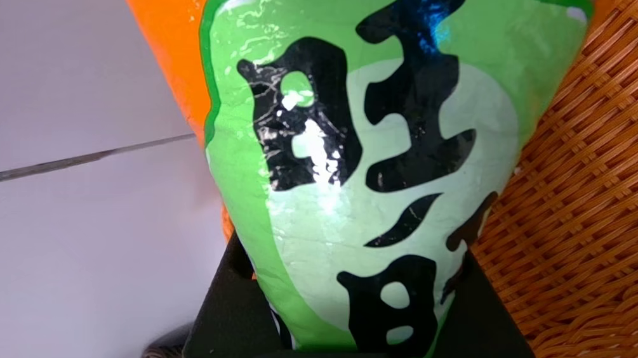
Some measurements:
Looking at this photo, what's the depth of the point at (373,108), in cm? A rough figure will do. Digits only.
5
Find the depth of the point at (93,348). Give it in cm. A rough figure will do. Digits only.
36
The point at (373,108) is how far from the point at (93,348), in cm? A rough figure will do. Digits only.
40
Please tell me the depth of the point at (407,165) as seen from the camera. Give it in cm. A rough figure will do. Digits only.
5
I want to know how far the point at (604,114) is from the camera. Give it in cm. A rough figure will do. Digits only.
17
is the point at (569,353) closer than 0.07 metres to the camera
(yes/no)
No
